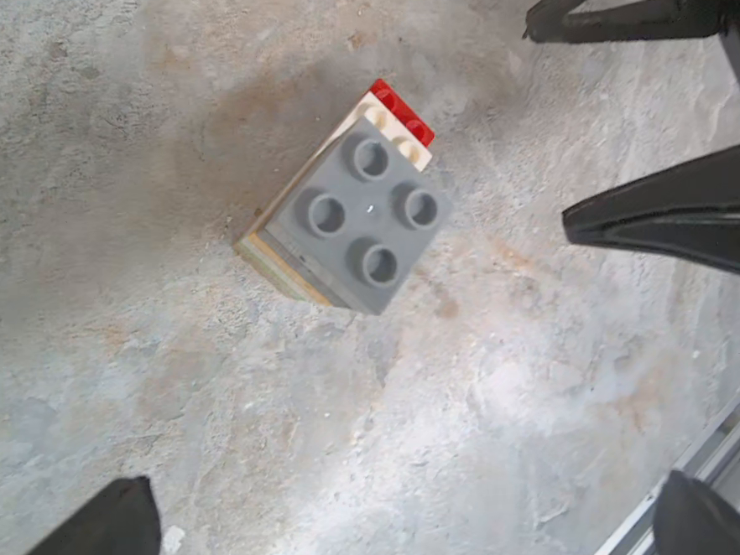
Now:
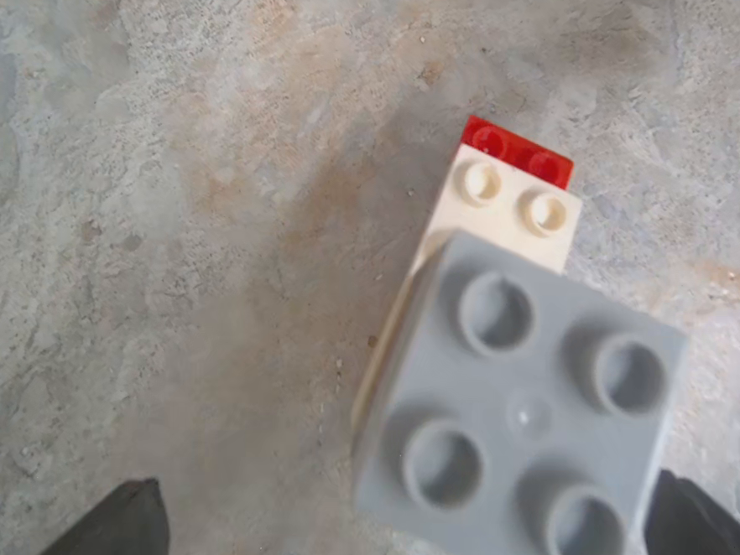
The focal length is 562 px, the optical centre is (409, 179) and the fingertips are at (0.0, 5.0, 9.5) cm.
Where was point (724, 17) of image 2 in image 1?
[564, 85]
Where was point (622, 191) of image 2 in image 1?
[462, 174]
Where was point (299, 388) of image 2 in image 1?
[194, 227]
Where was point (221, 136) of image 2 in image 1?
[185, 20]
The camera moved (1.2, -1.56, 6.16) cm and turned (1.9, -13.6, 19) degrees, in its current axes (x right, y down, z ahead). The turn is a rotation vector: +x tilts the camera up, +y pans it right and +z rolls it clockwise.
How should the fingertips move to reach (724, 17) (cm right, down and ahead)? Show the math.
Same point in image 1: (564, 85)
Lens distortion: small
With the camera's turn undone = (564, 85) rotated by (-1.9, 13.6, -19) degrees = (675, 24)
Parallax in x = 675 - 724 = -49 px
Pixels from centre = 675 - 409 = 266 px
Depth = (focal length · move right - pixels from centre · move ahead) / parallax = (562 · 1.2 - 266 · 6.16) / (-49) = (674.4 - 1638.56) / (-49) = -964.16 / (-49) = 19.7 cm
Right of the camera ≈ 11.1 cm
Down from the camera ≈ -5.4 cm
Offset = (right, down, depth) - fingertips = (11.1, -5.4, 19.7) - (0.0, 5.0, 9.5) = (11.1, -10.4, 10.2) cm
Between the fingers? no
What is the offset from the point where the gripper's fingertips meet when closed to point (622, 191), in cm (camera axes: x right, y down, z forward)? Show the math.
Same point in image 1: (462, 174)
Lens distortion: small
With the camera's turn undone = (462, 174) rotated by (-1.9, 13.6, -19) degrees = (598, 152)
Parallax in y = 152 - 191 = -39 px
Pixels from centre = 152 - 179 = -27 px
Depth = (focal length · move down - pixels from centre · move ahead) / parallax = (562 · (-1.56) - (-27) · 6.16) / (-39) = (-876.72 - (-166.32)) / (-39) = -710.4 / (-39) = 18.2 cm
Right of the camera = (x - centre x) · depth / focal length = (622 - 409) · 18.2 / 562 = 6.9 cm
Down from the camera = (y - centre y) · depth / focal length = (191 - 179) · 18.2 / 562 = 0.4 cm
Offset = (right, down, depth) - fingertips = (6.9, 0.4, 18.2) - (0.0, 5.0, 9.5) = (6.9, -4.6, 8.7) cm
Between the fingers? no
